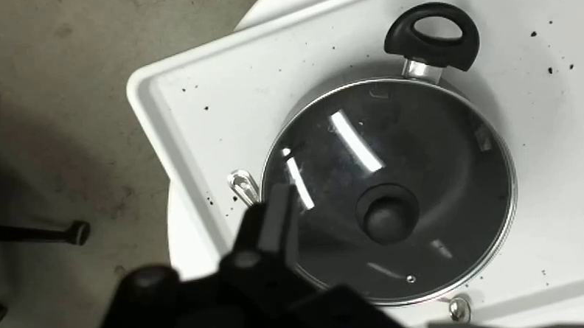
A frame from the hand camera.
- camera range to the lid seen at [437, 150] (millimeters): 549
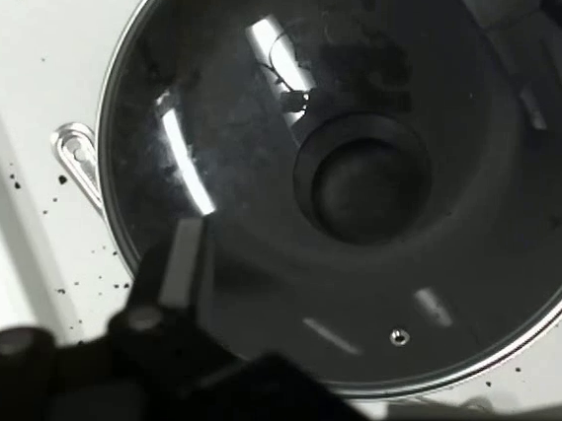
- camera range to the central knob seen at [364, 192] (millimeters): 293
